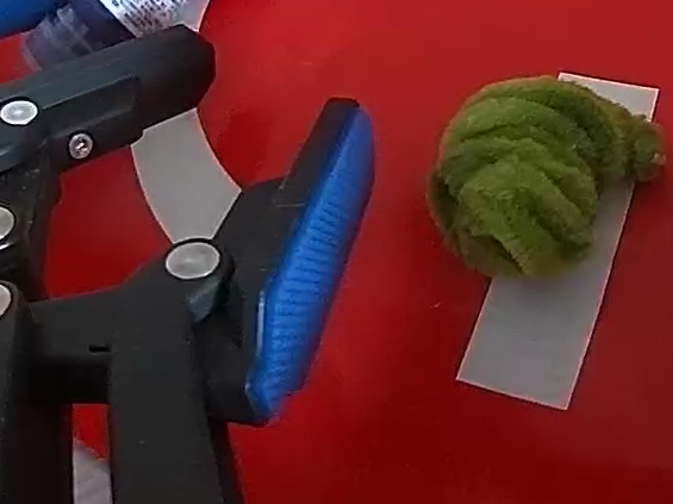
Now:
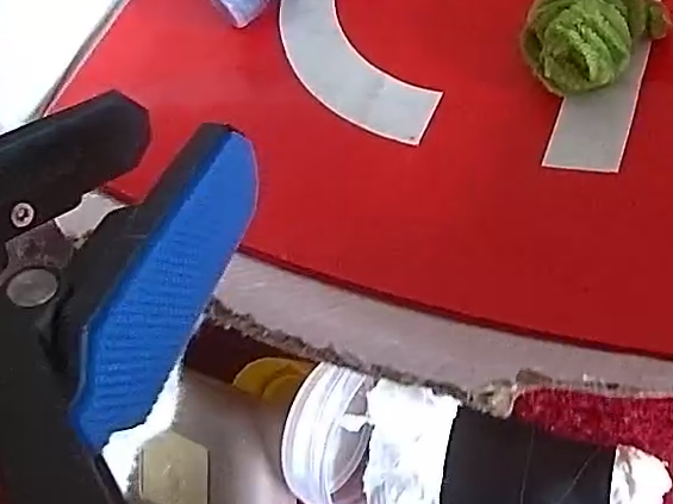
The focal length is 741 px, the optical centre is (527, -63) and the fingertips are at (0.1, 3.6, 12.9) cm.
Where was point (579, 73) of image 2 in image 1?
[508, 263]
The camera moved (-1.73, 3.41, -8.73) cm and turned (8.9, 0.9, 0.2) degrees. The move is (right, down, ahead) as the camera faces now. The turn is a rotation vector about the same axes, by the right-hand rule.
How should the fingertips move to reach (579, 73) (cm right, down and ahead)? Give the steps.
Match in image 1: (508, 263)
Lens distortion: noticeable, but triangulation still works here
With the camera's turn undone = (508, 263) rotated by (-8.9, -0.9, -0.2) degrees = (496, 412)
Parallax in y = 412 - 73 = 339 px
Pixels from centre = 412 - (-63) = 475 px
Depth = (focal length * move down - pixels from centre * move ahead) / parallax = (741 * 3.41 - 475 * (-8.73)) / 339 = (2526.81 - (-4146.75)) / 339 = 6673.56 / 339 = 19.7 cm
Right of the camera = (x - centre x) * depth / focal length = (579 - 527) * 19.7 / 741 = 1.4 cm
Down from the camera = (y - centre y) * depth / focal length = (73 - (-63)) * 19.7 / 741 = 3.6 cm
From the fingertips = (right, down, depth) - fingertips = (1.4, 3.6, 19.7) - (0.1, 3.6, 12.9) = (1.3, 0.0, 6.8) cm
If I closed now, would that point be between the fingertips? no
